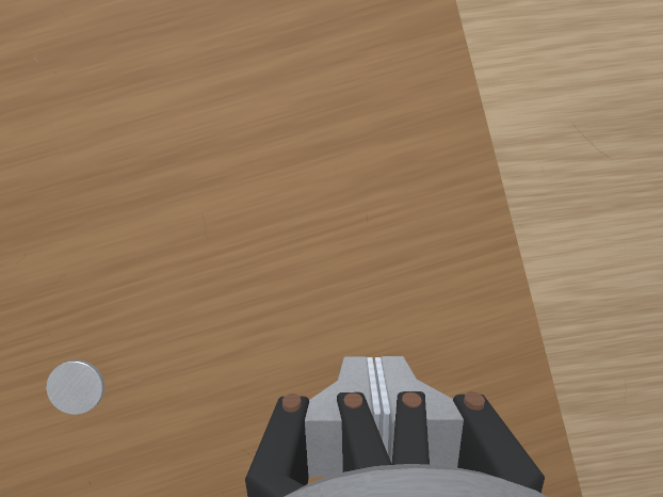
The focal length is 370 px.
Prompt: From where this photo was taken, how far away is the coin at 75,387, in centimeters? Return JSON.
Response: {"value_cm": 13.6}

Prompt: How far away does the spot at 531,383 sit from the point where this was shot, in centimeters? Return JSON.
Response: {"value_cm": 14.7}

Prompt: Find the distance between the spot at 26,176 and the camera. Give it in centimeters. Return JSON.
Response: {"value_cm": 13.2}

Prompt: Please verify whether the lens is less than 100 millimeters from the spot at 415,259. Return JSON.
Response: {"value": false}

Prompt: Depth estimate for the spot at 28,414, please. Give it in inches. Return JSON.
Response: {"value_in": 5.4}

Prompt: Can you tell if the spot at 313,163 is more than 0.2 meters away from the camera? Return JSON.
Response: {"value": false}

